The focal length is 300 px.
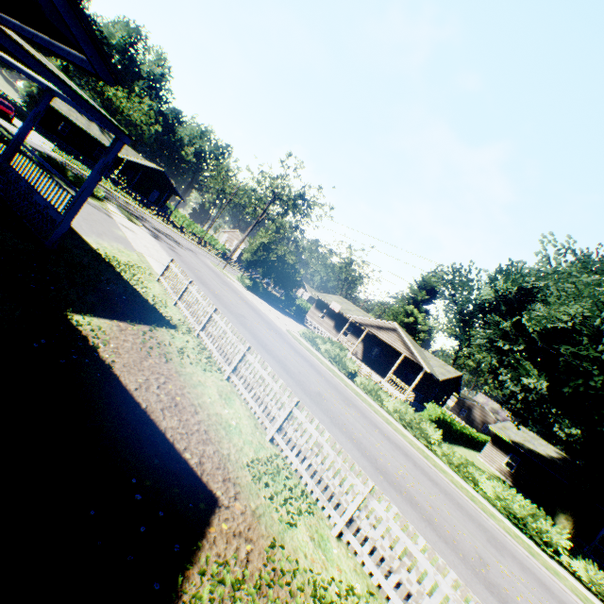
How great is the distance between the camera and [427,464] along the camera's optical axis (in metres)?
16.1

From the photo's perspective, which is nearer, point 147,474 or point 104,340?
point 147,474

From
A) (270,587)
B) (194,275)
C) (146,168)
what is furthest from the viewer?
(146,168)

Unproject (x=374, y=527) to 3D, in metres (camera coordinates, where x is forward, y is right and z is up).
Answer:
(7.01, 1.68, -5.23)

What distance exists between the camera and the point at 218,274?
31656mm

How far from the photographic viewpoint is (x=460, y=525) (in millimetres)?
11016

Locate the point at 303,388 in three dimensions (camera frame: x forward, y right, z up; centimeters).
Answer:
(1392, 7, -398)

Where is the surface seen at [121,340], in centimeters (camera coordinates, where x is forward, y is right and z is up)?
(744, -445, -94)

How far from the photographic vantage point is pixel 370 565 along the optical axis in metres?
5.48

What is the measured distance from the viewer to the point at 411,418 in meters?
20.2

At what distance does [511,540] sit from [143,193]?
6416cm

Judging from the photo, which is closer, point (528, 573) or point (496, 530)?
point (528, 573)

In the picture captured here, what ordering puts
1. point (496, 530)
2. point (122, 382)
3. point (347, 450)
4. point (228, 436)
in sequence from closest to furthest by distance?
1. point (122, 382)
2. point (228, 436)
3. point (347, 450)
4. point (496, 530)

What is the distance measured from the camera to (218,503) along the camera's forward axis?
487 cm

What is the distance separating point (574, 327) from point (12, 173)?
2776 centimetres

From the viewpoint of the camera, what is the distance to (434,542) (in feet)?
28.0

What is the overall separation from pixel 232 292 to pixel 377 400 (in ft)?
48.9

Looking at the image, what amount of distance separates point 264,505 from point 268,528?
1.53ft

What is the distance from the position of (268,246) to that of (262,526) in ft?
113

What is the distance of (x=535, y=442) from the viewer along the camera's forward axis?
33.2m

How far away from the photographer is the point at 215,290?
867 inches

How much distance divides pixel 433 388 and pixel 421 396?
2082 millimetres

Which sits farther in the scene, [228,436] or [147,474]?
[228,436]
